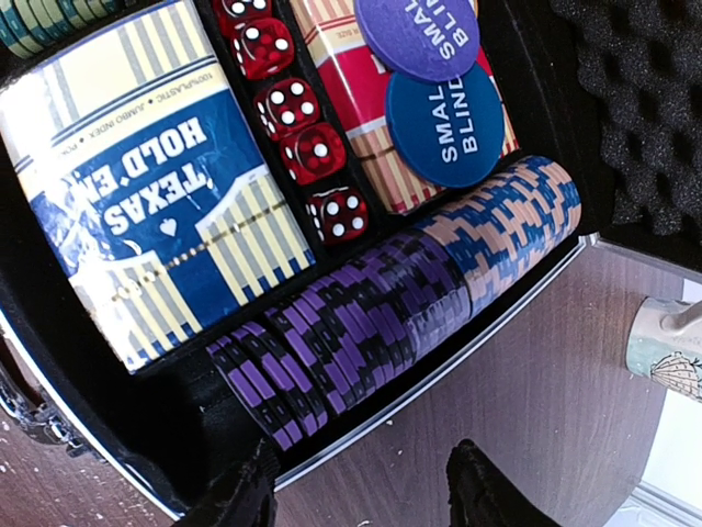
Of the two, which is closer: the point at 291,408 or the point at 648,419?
the point at 291,408

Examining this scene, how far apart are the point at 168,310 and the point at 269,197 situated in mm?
42

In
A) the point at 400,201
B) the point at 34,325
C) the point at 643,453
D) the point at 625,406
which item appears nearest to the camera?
the point at 34,325

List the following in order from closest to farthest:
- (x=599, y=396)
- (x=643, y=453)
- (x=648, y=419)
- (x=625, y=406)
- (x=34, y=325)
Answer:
1. (x=34, y=325)
2. (x=599, y=396)
3. (x=625, y=406)
4. (x=648, y=419)
5. (x=643, y=453)

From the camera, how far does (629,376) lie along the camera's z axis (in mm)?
286

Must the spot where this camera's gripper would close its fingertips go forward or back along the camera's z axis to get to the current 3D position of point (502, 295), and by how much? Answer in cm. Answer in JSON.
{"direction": "forward", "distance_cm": 3.9}

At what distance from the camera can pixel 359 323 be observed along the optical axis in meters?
0.10

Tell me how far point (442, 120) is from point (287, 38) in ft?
0.18

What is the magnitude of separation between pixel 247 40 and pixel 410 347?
0.10 m

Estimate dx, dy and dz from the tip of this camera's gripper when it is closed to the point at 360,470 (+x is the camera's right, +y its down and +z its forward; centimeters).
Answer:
(0.0, 4.5, 6.6)

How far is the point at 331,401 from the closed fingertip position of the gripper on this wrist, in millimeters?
19

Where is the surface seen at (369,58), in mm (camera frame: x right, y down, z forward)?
(4, -63, 104)

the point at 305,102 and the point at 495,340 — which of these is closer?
the point at 305,102

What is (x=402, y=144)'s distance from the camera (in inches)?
4.14

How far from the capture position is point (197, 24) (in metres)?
0.08

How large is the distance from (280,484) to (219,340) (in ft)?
0.17

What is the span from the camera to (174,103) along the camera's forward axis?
8.4 cm

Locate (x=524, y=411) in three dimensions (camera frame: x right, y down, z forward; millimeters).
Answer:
(107, 95, 207)

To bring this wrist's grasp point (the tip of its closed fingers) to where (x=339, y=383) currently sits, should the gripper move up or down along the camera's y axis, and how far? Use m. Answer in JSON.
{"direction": "up", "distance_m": 0.022}

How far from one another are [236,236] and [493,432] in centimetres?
18.6

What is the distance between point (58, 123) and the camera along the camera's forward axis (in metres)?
0.07

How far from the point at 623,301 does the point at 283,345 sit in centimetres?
28.2

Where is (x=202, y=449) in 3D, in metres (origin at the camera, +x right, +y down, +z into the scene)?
(-0.053, 0.064, 0.109)

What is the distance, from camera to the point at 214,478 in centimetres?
10.3

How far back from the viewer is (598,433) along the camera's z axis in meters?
0.28

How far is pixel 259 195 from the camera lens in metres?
0.10

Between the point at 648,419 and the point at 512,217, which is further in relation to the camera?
the point at 648,419
